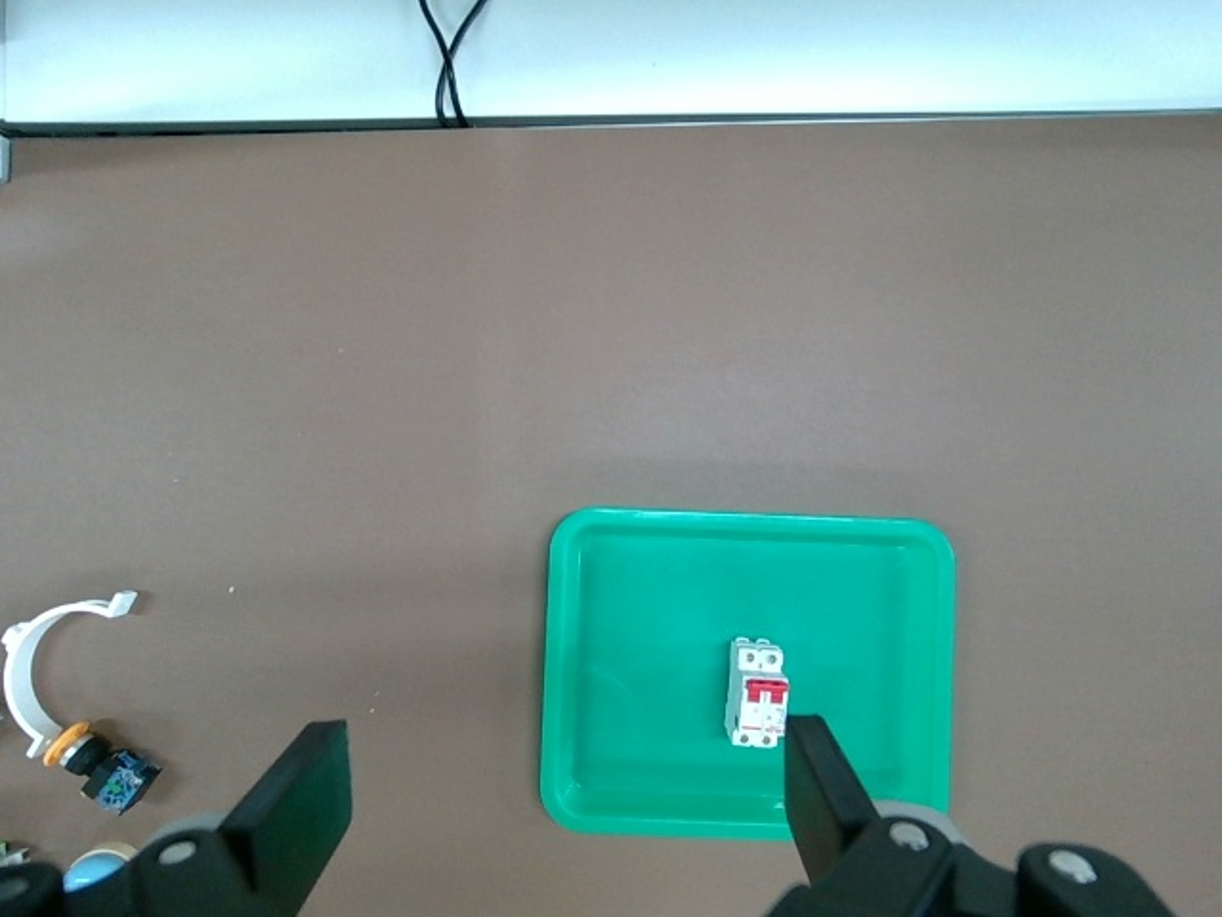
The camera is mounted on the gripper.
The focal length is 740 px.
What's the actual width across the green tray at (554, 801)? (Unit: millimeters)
335mm.
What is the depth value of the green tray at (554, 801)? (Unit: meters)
0.603m.
